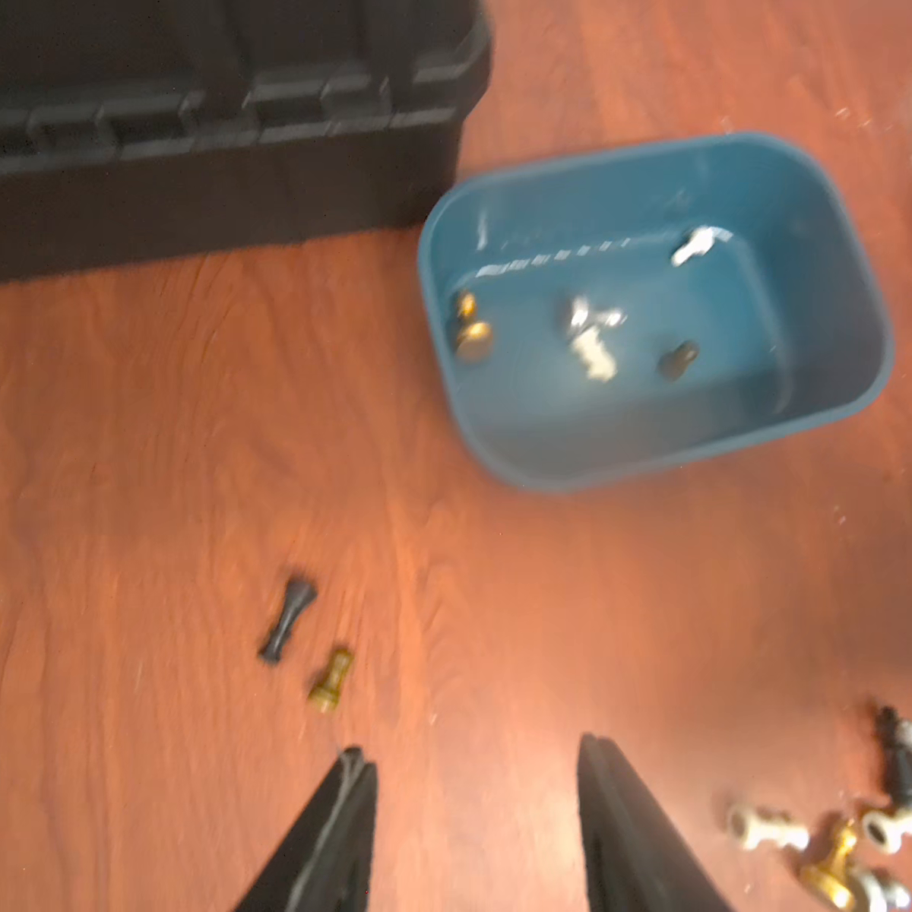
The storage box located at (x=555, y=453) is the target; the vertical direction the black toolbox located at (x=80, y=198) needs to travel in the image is down.
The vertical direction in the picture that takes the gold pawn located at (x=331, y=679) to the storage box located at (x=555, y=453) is up.
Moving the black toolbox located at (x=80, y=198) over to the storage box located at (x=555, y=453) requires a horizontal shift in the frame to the right.
